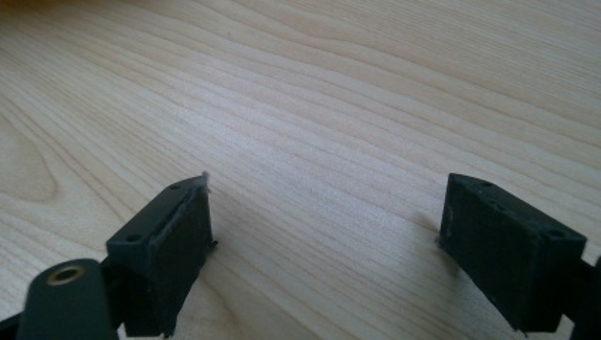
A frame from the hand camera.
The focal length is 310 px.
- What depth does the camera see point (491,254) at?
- ~2.8in
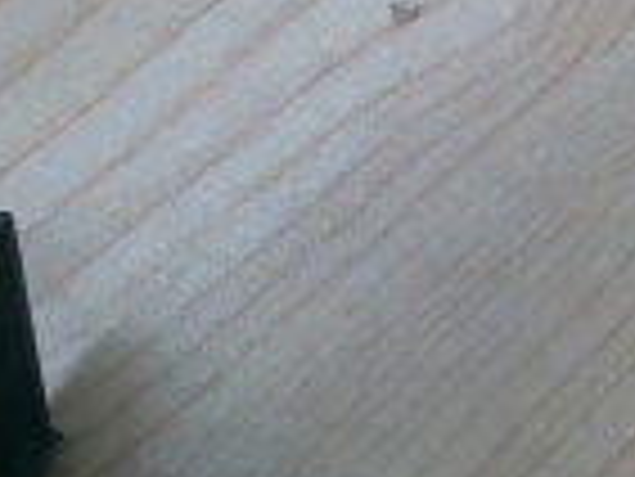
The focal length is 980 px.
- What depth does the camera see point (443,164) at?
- ~5.8in
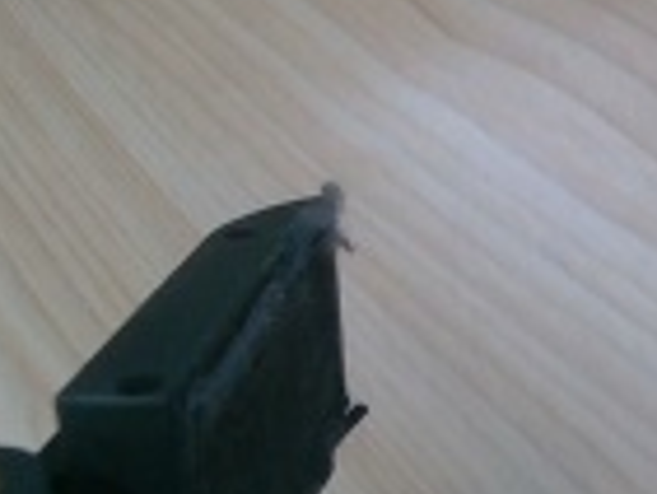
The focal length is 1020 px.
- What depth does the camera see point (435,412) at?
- ~7.3in
